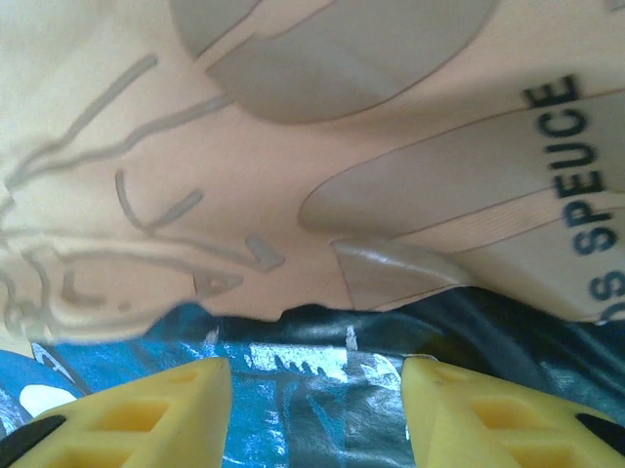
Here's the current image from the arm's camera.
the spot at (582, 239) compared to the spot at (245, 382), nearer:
The spot at (582, 239)
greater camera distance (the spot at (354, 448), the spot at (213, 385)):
The spot at (354, 448)
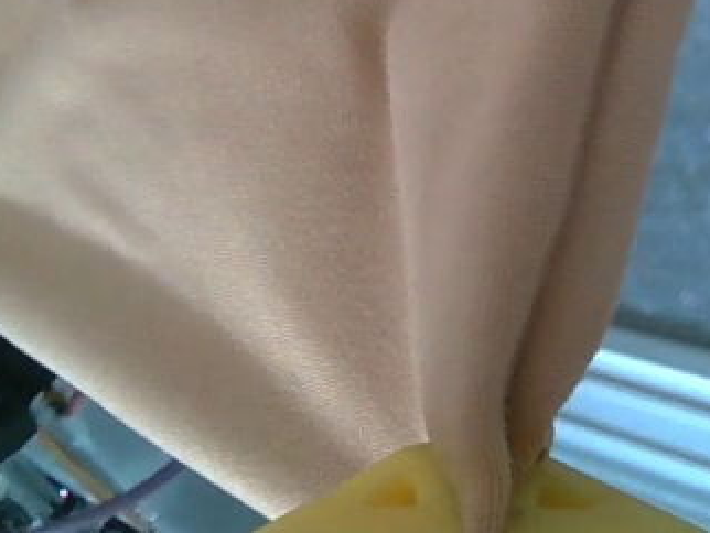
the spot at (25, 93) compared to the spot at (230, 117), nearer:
The spot at (230, 117)
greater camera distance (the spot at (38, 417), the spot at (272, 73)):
The spot at (38, 417)
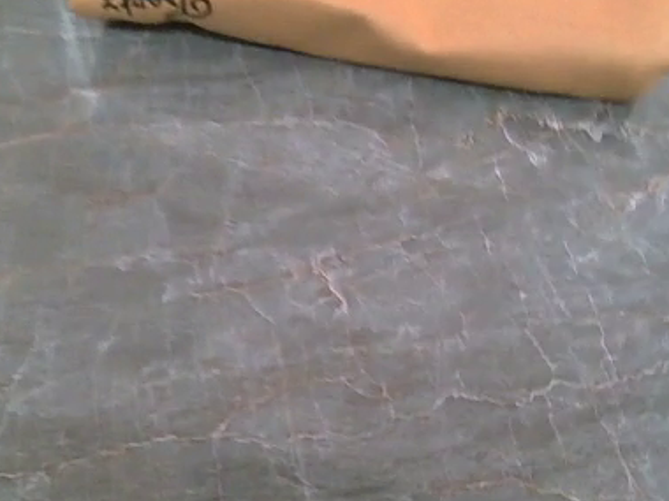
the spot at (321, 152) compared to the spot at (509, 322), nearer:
The spot at (509, 322)
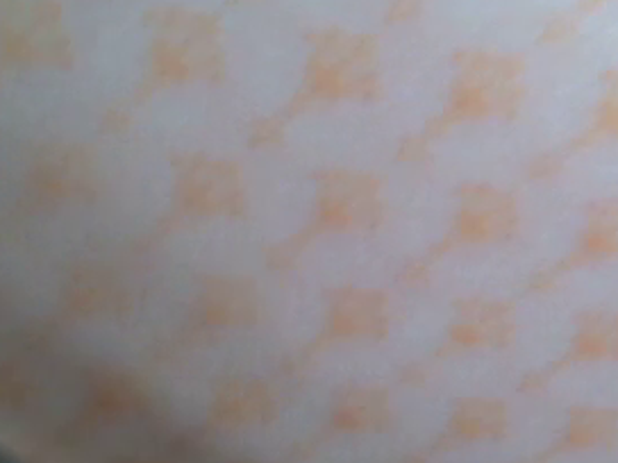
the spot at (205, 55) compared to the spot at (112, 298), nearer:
The spot at (205, 55)
